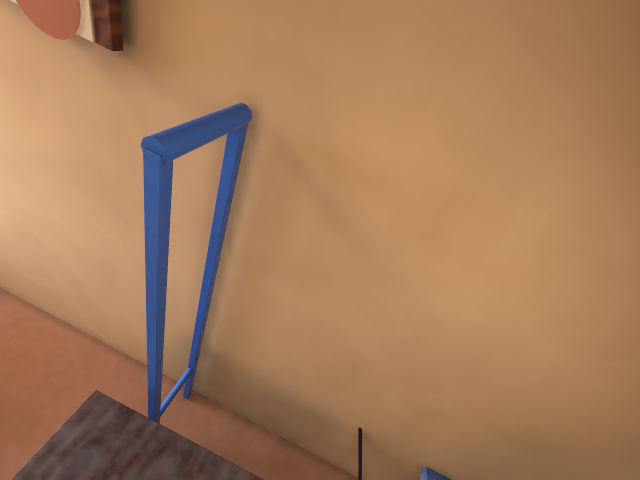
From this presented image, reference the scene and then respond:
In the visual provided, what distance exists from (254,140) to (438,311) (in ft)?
2.13

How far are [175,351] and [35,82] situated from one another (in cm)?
114.5

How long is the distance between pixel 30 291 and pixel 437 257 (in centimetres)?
198.4

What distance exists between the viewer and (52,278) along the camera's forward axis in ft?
4.61

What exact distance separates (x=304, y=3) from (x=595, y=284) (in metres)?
0.81

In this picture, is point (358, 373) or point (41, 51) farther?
point (358, 373)

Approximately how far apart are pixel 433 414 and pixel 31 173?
1632mm

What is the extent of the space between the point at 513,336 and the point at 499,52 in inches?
26.29

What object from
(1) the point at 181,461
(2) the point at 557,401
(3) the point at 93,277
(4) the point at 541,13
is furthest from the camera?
(3) the point at 93,277

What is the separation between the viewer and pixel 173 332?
1336mm

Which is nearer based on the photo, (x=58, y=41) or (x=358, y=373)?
(x=58, y=41)

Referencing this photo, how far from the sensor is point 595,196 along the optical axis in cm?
55.6

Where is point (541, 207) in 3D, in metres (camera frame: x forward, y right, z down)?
(0.594, 0.438, -0.064)

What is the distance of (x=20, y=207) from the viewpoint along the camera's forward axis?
1.16m

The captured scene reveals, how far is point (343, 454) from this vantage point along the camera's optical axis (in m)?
1.50

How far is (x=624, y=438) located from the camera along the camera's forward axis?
0.87 metres

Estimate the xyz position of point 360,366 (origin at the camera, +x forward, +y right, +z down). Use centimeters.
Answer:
(105.8, 14.3, 44.5)

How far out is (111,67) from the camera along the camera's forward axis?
2.330ft

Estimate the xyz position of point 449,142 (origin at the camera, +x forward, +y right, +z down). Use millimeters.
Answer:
(580, 250, -188)

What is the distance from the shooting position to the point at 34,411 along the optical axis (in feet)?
4.41

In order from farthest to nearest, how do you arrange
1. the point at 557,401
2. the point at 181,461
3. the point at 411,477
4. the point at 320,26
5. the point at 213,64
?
1. the point at 411,477
2. the point at 557,401
3. the point at 181,461
4. the point at 213,64
5. the point at 320,26

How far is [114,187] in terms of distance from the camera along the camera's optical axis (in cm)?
93.5

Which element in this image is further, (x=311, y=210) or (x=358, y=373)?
(x=358, y=373)
